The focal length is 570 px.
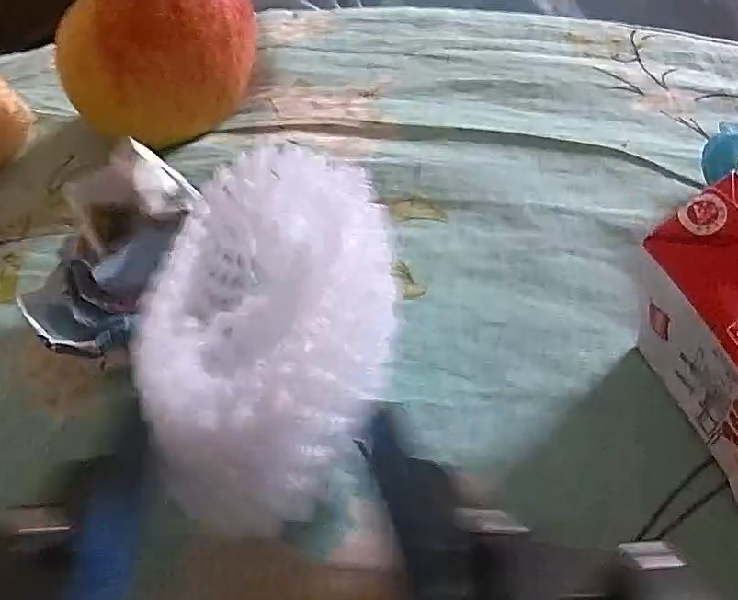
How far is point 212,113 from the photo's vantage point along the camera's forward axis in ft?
0.727

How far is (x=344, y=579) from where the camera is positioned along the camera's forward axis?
11.6cm

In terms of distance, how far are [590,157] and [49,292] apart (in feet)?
0.620

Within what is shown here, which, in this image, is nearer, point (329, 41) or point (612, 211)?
point (612, 211)

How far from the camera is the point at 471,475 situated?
0.129m

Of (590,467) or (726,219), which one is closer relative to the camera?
(726,219)

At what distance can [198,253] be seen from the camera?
11.0 centimetres

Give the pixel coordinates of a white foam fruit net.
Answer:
[261, 317]

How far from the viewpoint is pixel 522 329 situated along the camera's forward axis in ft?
0.501

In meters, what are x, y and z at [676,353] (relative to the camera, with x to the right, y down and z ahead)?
(0.072, 0.013, 0.117)

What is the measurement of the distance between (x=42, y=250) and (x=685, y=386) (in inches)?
8.89

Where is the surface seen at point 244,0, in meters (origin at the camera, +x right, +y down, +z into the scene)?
(-0.049, -0.130, 0.217)

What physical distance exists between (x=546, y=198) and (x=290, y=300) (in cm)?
11.4

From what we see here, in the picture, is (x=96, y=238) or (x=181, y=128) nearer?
(x=96, y=238)

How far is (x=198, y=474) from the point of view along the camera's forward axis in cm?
9.4

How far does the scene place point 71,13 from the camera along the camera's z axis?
0.193 metres

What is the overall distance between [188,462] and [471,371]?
8.0cm

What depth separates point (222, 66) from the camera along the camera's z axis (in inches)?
8.23
